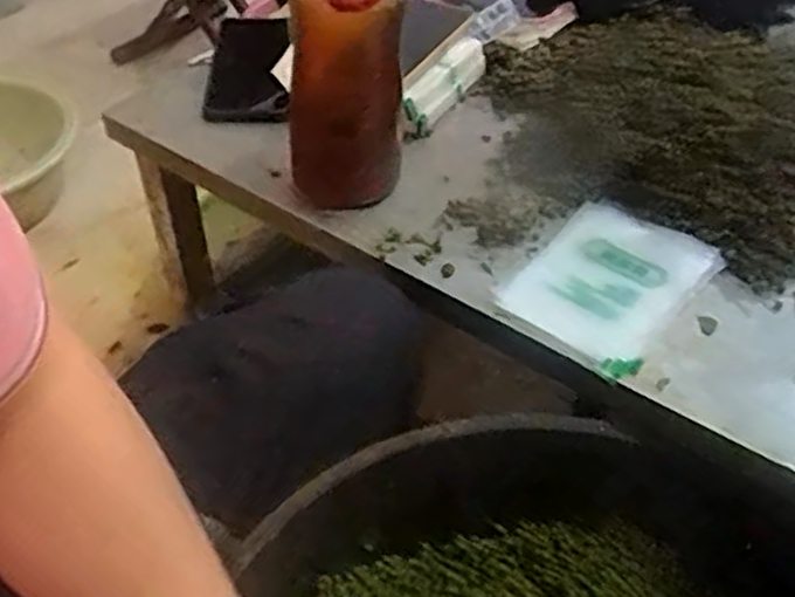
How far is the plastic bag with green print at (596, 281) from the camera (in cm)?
60.6
